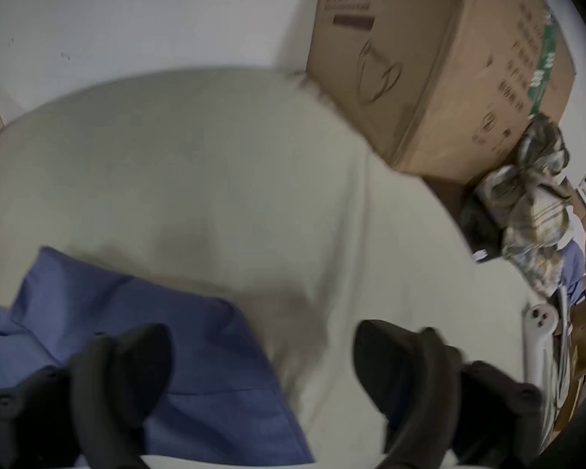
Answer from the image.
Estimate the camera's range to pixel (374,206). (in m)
0.234 m
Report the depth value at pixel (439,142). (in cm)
25.8 cm
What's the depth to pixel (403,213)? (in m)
0.241 m
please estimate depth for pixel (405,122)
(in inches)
9.8 in
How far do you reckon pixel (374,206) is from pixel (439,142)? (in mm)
164 mm
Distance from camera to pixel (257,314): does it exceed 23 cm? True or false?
false
